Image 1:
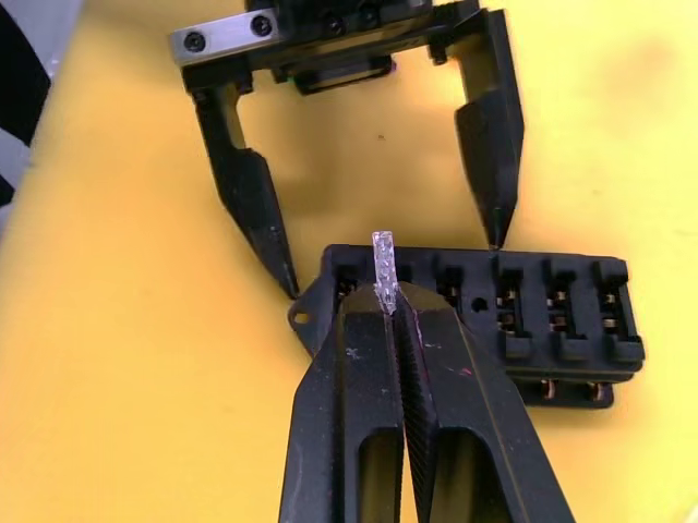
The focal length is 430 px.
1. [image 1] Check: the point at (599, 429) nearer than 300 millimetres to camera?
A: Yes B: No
A
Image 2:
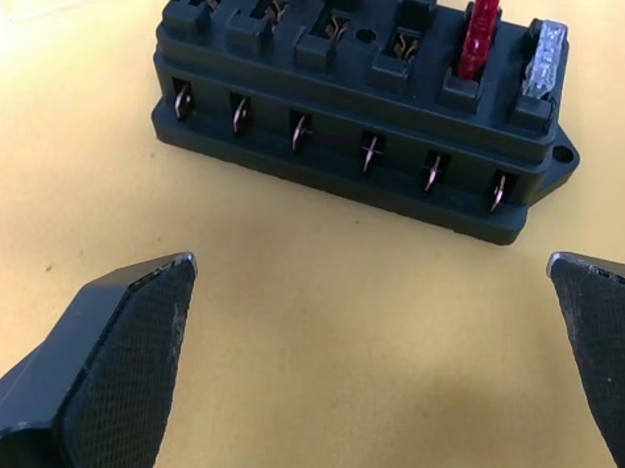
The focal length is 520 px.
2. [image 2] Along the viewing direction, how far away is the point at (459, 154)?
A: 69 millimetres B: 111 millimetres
B
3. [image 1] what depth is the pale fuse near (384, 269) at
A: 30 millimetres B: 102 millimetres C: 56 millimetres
B
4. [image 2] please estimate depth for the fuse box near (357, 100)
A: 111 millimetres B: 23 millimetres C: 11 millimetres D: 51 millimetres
A
